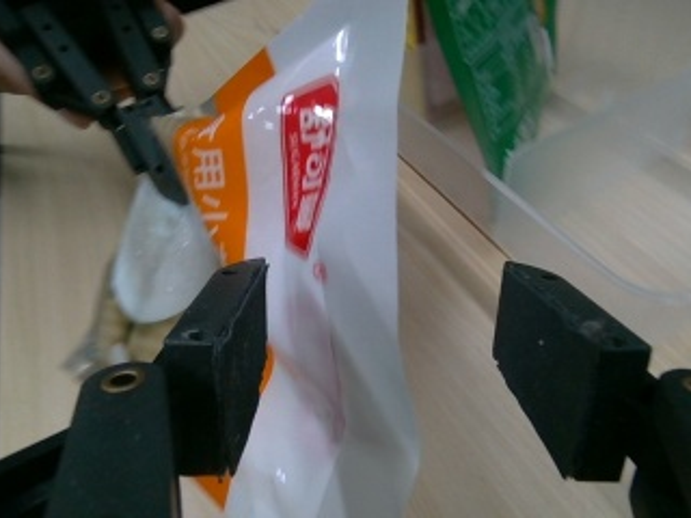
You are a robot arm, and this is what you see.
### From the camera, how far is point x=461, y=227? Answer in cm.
roughly 26.1 cm

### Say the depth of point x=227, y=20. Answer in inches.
roughly 18.8 in

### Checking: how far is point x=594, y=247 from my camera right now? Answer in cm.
roughly 24.2 cm

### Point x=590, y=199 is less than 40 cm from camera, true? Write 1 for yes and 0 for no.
1

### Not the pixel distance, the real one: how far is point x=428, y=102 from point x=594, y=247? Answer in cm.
roughly 13.4 cm

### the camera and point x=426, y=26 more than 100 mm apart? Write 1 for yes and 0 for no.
1

